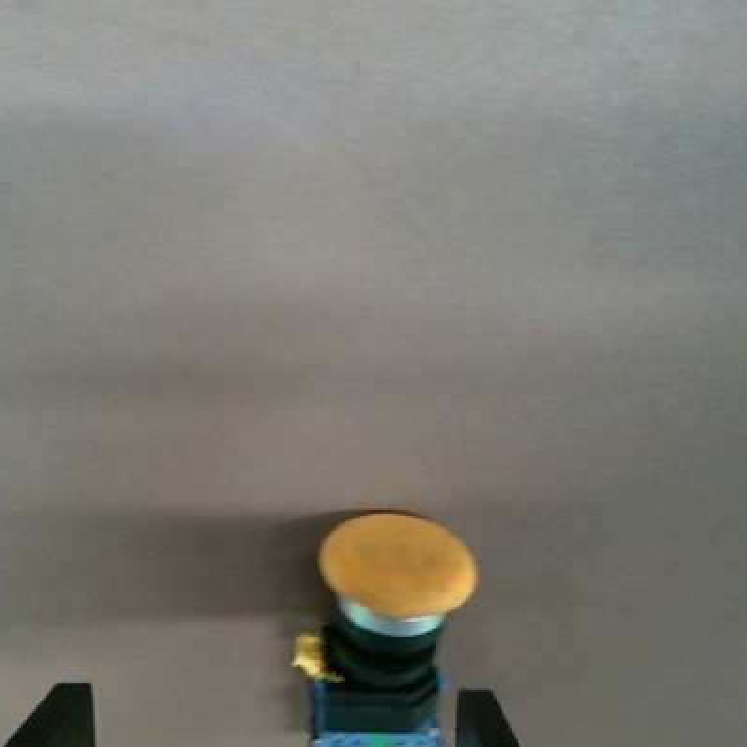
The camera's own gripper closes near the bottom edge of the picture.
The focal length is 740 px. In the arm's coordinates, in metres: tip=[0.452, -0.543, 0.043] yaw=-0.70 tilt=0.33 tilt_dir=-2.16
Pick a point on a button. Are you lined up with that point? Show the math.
Button: at (391, 655)
Where the gripper would land: (276, 606)
Error right in the picture ≈ 0.029 m
Error up in the picture ≈ 0.004 m
Picture right, in the arm's axes = (cos(yaw), sin(yaw)) = (cos(-0.70), sin(-0.70)) = (0.765, -0.644)
Picture up, in the arm's axes = (-sin(yaw), cos(yaw)) = (0.644, 0.765)
Move = error right × picture right + error up × picture up = 0.029 × (0.765, -0.644) + 0.004 × (0.644, 0.765) = (0.025, -0.016) m
Goal = tip + move = (0.452, -0.543) + (0.025, -0.016) = (0.477, -0.559) m
Length of the move = √(0.025² + (-0.016)²) = 0.030 m
Lined up (within 0.02 m)? 0.030 ≥ 0.02, so no
